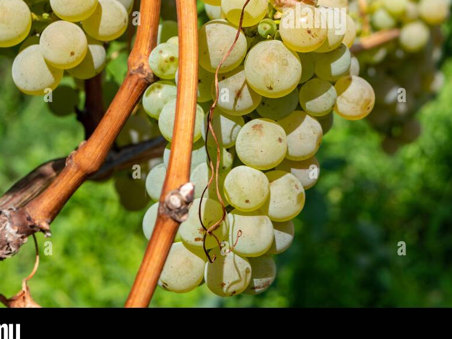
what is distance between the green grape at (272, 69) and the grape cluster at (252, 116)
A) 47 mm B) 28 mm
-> B)
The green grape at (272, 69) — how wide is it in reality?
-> 16 mm.
